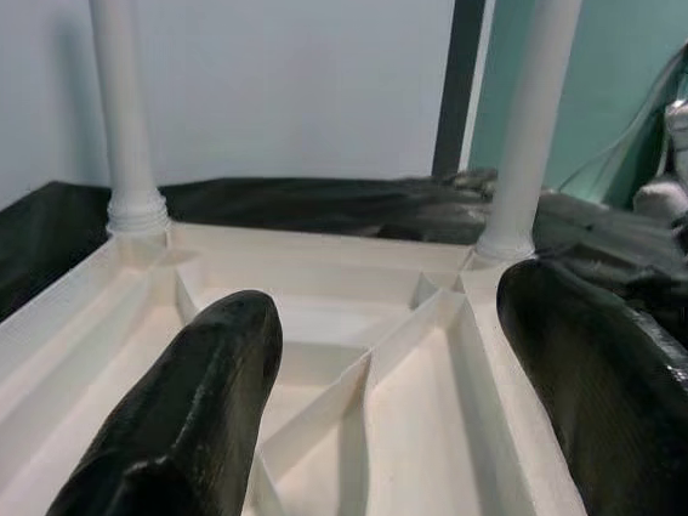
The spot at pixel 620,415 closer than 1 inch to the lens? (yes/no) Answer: no
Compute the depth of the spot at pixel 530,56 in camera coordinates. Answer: approximately 13.4 inches
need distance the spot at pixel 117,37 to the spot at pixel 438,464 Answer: approximately 15.0 inches
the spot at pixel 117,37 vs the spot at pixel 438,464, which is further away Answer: the spot at pixel 117,37
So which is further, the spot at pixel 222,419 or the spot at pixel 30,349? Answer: the spot at pixel 30,349
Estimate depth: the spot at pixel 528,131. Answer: approximately 14.1 inches
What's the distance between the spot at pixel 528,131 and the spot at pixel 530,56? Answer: approximately 2.0 inches
